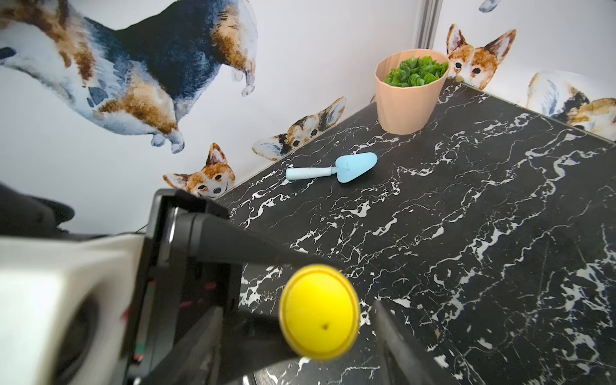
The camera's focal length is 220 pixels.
Give your best guess for how wide the lid is. Tell me briefly.
3.3 cm or so.
What's the z-distance of the lid from the camera? Tell me briefly.
8.6 cm, roughly.
